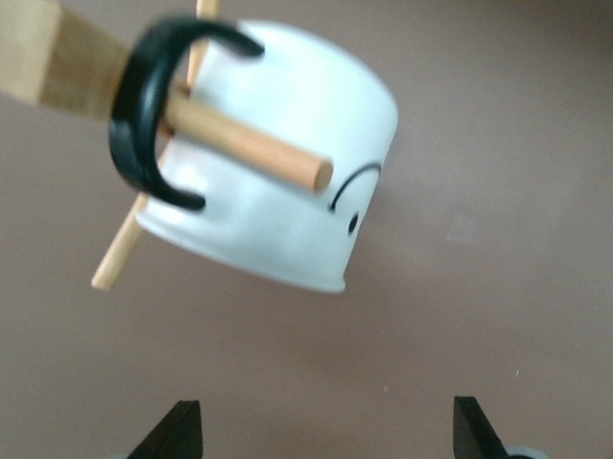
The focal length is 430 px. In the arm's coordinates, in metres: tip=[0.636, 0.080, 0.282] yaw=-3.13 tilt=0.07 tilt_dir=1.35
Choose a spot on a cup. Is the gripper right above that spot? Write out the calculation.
Cup: at (298, 109)
Spot straight below the gripper: (351, 263)
Gap right in the image ≈ -0.009 m
Gap up in the image ≈ 0.112 m
Image right, in the arm's axes = (cos(yaw), sin(yaw)) = (cos(-3.13), sin(-3.13)) = (-1.000, -0.012)
Image up, in the arm's axes = (-sin(yaw), cos(yaw)) = (0.012, -1.000)
Move = gap right * image right + gap up * image up = -0.009 * (-1.000, -0.012) + 0.112 * (0.012, -1.000) = (0.010, -0.112) m
Goal = tip + move = (0.636, 0.080) + (0.010, -0.112) = (0.646, -0.032) m
Distance to move = sqrt(0.010^2 + (-0.112)^2) = 0.112 m
Lined up (within 0.02 m)? 0.112 >= 0.02, so no
